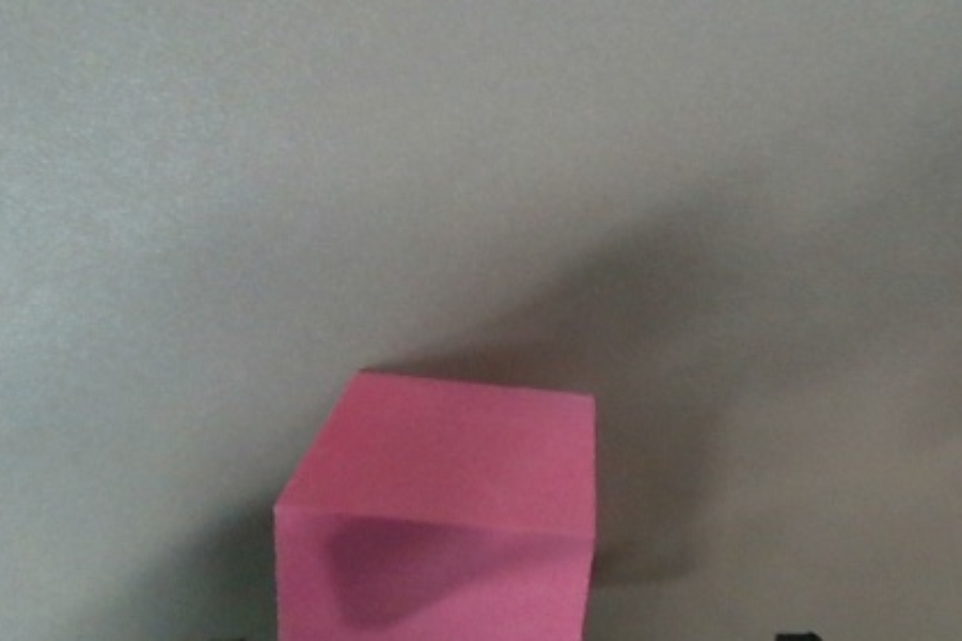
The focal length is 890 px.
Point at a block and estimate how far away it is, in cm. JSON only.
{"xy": [436, 516], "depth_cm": 15.4}
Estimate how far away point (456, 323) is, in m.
0.21
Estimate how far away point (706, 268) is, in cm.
20.4
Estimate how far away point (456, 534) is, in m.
0.15
